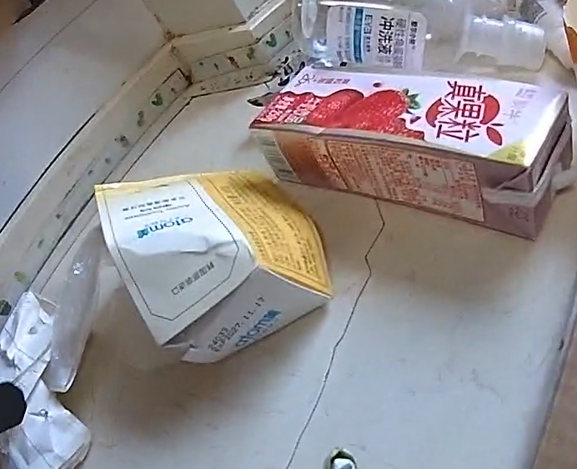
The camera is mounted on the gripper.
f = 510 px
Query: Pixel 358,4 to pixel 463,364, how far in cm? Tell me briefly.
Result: Approximately 18.2 cm.
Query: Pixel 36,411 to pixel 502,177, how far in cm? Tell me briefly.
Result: Approximately 21.5 cm.
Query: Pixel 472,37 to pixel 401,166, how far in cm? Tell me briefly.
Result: Approximately 10.3 cm.
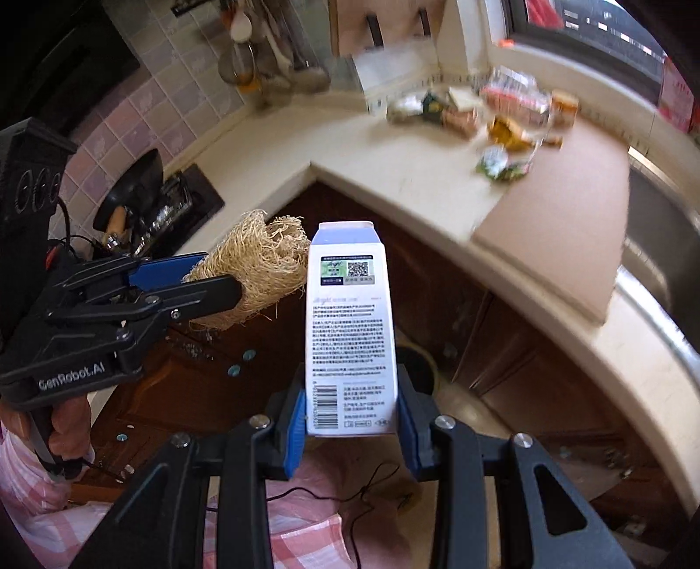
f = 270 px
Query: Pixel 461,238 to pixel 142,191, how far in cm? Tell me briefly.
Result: Approximately 59.9 cm.
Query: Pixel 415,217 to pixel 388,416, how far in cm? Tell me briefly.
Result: Approximately 23.7 cm.
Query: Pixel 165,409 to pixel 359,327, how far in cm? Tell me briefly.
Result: Approximately 70.5 cm.
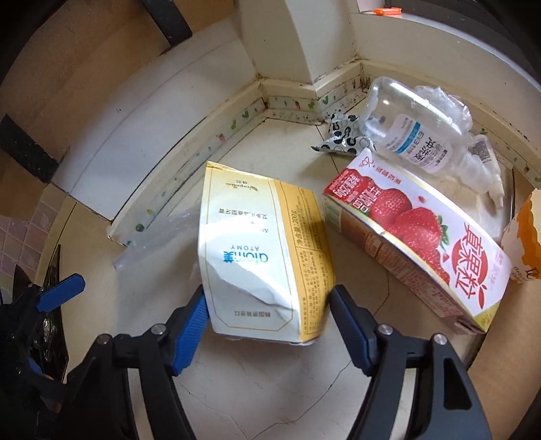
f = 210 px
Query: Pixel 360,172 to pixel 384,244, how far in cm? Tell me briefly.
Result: Approximately 4.8 cm.
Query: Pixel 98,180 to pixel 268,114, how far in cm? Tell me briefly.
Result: Approximately 21.7 cm.
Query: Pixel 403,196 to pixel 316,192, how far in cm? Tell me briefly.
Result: Approximately 7.7 cm.
